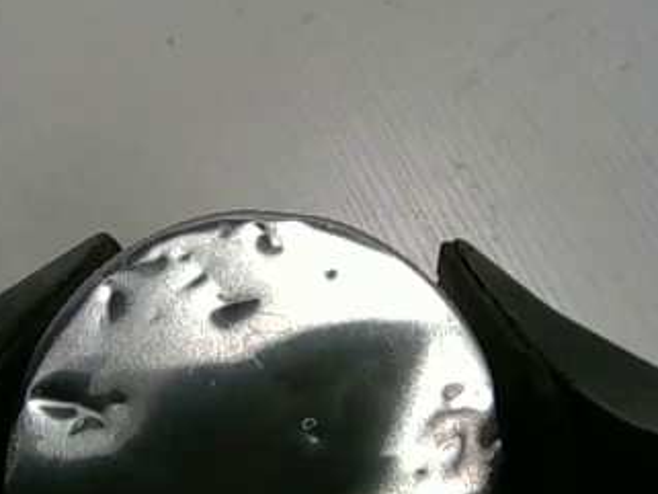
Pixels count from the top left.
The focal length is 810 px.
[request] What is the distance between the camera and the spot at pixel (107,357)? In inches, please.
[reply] 3.6
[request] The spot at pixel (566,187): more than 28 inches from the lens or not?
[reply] No.
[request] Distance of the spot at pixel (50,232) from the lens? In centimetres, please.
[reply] 28.4
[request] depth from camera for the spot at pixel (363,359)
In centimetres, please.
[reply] 9.2
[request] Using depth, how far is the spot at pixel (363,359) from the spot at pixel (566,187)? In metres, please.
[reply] 0.213
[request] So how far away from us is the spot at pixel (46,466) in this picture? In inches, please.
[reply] 3.4
